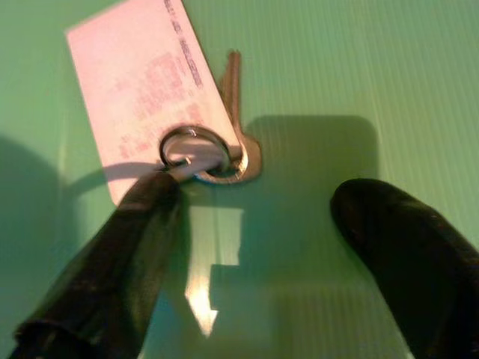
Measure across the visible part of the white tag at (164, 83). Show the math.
Physical span ≈ 4.8 cm
Edge pixels: (86, 106), (209, 71)
Span in pixels = √((209 − 86)² + (106 − 71)²) = 128 px
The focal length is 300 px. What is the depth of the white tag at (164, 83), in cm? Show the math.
Depth = focal length × physical span ÷ span in pixels = 300 × 4.8 ÷ 128 = 11.2 cm
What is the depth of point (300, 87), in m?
0.116
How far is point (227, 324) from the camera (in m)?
0.095
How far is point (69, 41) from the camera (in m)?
0.121
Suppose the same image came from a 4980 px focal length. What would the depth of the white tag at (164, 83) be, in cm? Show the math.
Depth = focal length × physical span ÷ span in pixels = 4980 × 4.8 ÷ 128 = 186.8 cm
